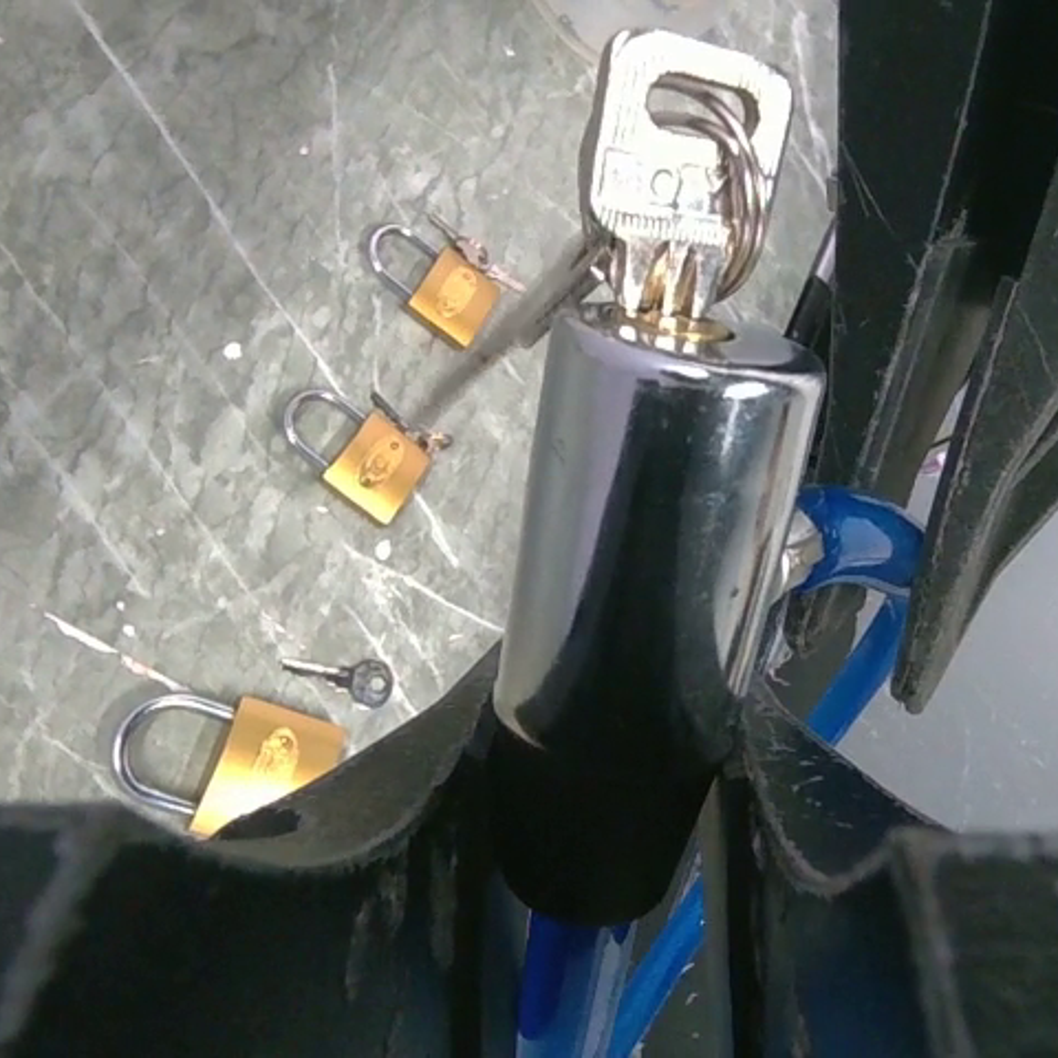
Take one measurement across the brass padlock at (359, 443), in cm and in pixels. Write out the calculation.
Actual span ≈ 5.8 cm
Opposite edges: (293, 398), (417, 482)
Apparent span = √((417 - 293)² + (482 - 398)²) = 150 px
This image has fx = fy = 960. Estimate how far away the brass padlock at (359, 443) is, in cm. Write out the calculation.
Distance from the camera = focal length · actual span / apparent span = 960 · 5.8 / 150 = 37.1 cm
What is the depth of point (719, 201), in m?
0.096
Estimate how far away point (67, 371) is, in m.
0.328
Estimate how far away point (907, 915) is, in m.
0.036
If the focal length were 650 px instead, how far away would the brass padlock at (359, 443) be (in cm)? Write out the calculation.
Distance from the camera = focal length · actual span / apparent span = 650 · 5.8 / 150 = 25.1 cm
